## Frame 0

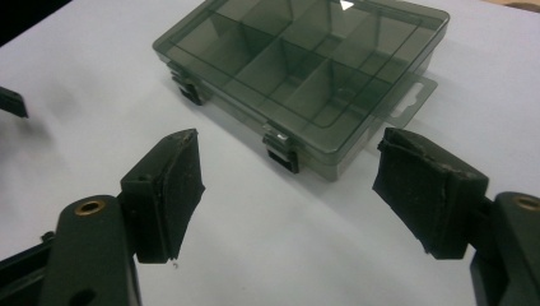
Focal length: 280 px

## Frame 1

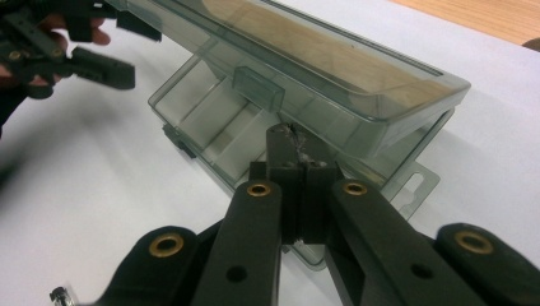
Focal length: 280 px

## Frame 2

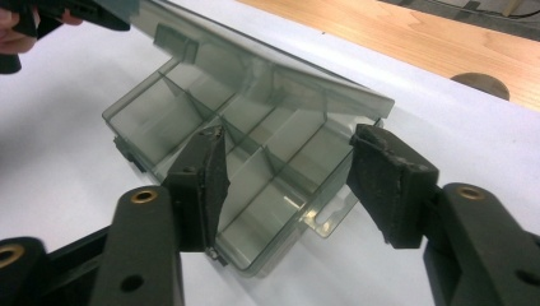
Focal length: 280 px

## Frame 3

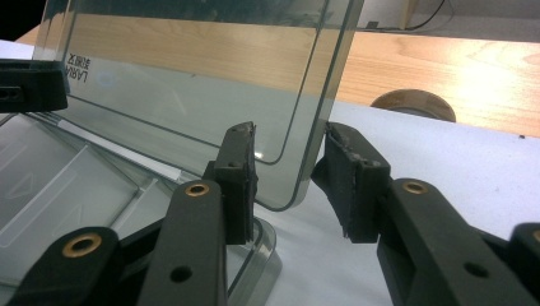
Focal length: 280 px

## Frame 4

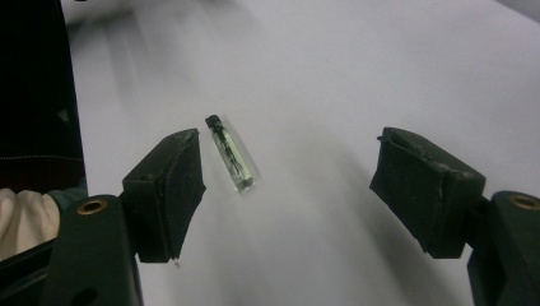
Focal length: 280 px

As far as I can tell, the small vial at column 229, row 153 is 16.1 centimetres from the camera.
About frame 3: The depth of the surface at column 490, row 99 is 16.6 centimetres.
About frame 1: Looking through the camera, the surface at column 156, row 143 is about 27.7 centimetres away.
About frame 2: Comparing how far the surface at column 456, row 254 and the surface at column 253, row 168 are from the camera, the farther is the surface at column 253, row 168.
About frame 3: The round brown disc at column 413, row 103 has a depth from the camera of 18.1 centimetres.
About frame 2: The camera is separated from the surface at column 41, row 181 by 27.8 centimetres.
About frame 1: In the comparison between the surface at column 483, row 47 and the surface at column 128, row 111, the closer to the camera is the surface at column 483, row 47.
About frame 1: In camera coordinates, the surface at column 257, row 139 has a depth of 21.2 centimetres.
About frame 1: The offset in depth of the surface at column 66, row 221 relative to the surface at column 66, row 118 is -6.7 centimetres.
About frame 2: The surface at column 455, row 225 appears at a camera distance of 6.3 centimetres.
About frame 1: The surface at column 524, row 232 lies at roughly 16.1 centimetres from the camera.
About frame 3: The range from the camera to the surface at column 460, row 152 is 12.9 centimetres.
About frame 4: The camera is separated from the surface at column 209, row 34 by 22.2 centimetres.
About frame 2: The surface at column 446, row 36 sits 28.6 centimetres from the camera.
